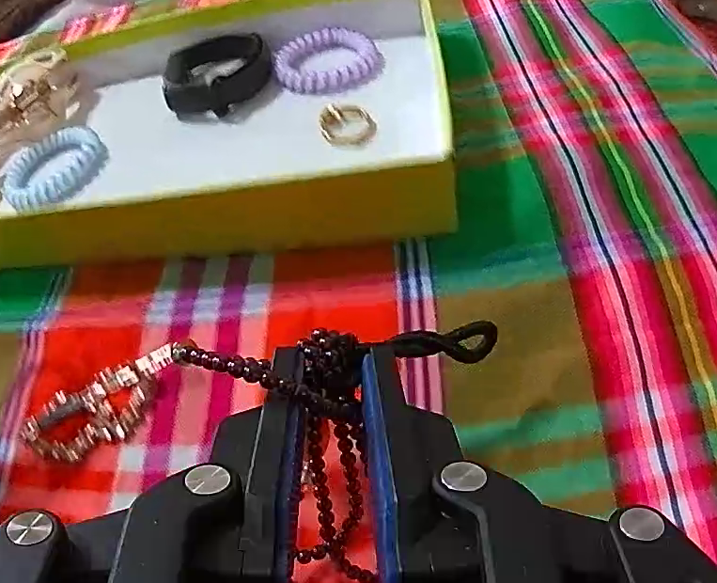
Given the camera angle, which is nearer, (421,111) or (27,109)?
(421,111)

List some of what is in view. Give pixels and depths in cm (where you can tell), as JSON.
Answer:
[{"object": "sparkly link bracelet", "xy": [92, 418]}, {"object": "dark red bead strand", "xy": [332, 541]}, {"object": "plaid cloth", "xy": [660, 248], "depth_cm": 17.1}]

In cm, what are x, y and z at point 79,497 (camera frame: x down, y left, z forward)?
(6.4, 8.2, 15.2)

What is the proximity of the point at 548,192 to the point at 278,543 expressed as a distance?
15.8cm

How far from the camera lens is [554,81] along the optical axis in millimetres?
234

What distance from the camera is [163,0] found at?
1.213 ft

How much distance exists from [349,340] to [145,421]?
0.08m

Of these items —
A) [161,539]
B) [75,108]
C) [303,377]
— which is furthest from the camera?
[75,108]

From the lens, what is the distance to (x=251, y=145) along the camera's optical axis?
23.8 cm

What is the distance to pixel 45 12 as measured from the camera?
0.51 metres

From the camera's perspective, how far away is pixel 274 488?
83 millimetres

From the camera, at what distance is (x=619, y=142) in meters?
0.20

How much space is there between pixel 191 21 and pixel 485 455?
10.28 inches

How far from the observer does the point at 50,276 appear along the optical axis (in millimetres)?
211

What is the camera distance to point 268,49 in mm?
268

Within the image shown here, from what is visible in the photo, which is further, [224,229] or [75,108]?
[75,108]

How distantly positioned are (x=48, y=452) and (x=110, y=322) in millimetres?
52

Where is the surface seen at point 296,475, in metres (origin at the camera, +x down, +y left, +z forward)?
(0.029, 0.009, 0.087)
